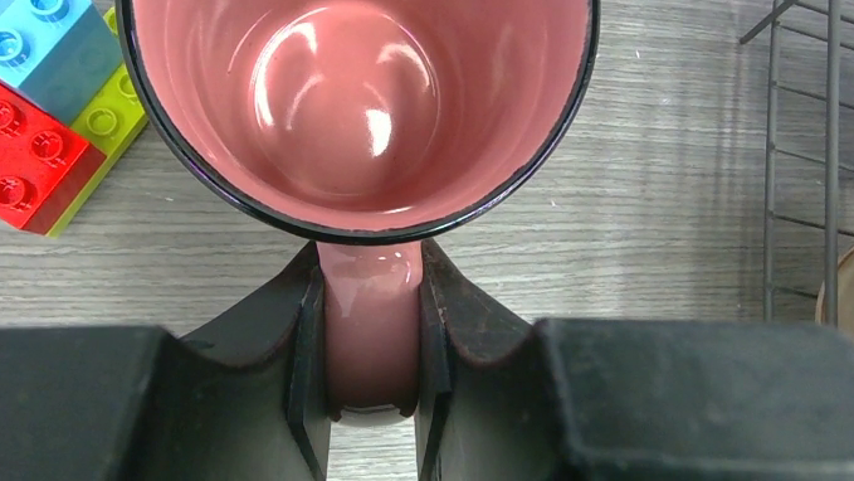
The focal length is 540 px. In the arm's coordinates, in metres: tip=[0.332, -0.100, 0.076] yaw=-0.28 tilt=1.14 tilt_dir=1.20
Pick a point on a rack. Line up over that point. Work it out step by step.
Rack: at (834, 129)
Spot straight below the gripper: (369, 247)
Gap right in the picture ~ 0.178 m
Gap up in the picture ~ 0.049 m
Picture right, in the arm's axes = (cos(yaw), sin(yaw)) = (cos(-0.28), sin(-0.28)) = (0.961, -0.276)
Picture up, in the arm's axes = (-sin(yaw), cos(yaw)) = (0.276, 0.961)
Move = gap right * picture right + gap up * picture up = 0.178 * (0.961, -0.276) + 0.049 * (0.276, 0.961) = (0.185, -0.002) m
Target = tip + move = (0.332, -0.100) + (0.185, -0.002) = (0.517, -0.102) m
Distance to move = sqrt(0.185**2 + (-0.002)**2) = 0.185 m
Lined up before the move (within 0.02 m)? 0.185 >= 0.02, so no
